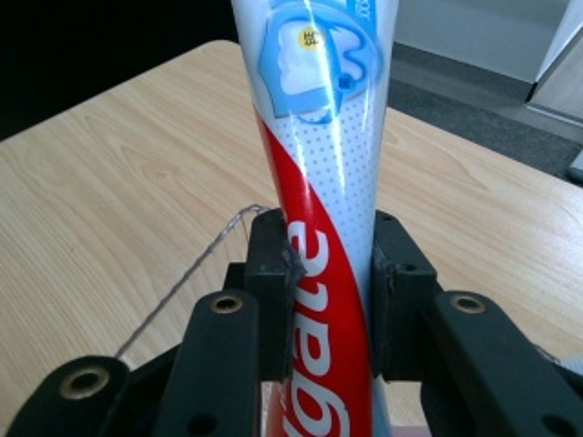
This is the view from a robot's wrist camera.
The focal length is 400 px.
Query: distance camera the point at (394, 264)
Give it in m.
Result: Depth: 0.079 m.
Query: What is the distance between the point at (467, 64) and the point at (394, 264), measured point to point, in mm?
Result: About 1619 mm.
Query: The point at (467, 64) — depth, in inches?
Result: Looks like 57.4 in.
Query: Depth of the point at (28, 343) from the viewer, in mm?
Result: Estimated at 241 mm.
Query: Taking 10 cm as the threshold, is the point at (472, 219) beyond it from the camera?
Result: Yes.
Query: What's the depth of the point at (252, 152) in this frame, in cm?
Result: The camera is 34.7 cm from the point at (252, 152).
